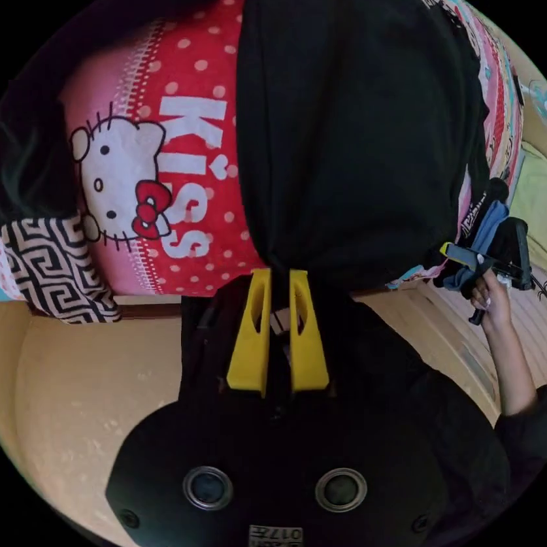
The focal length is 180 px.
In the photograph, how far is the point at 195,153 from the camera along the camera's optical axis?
92 mm

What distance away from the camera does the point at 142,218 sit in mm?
103

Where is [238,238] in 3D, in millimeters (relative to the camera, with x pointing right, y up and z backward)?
(-27, 27, -140)

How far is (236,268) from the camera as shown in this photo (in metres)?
0.160

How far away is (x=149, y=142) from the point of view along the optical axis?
0.077 m

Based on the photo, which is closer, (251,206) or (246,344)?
(246,344)

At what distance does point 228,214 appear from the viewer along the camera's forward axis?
124mm

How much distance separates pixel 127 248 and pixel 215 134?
101 millimetres

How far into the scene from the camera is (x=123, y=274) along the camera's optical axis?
128 millimetres

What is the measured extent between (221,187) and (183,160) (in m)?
0.030

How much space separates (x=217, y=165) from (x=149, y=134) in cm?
4.8

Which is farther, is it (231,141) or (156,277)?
(156,277)

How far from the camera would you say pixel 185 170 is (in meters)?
0.096

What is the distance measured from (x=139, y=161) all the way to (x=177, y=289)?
0.371 feet

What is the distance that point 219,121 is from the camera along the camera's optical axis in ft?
0.277

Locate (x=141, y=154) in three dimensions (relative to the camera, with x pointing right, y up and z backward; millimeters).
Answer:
(-80, 70, -80)

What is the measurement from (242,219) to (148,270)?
88mm

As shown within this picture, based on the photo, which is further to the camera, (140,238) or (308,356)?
(140,238)

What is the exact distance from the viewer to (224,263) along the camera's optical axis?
6.01 inches

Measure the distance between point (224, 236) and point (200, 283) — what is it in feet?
0.181

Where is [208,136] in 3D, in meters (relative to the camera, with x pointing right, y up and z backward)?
(-0.040, 0.081, -0.088)
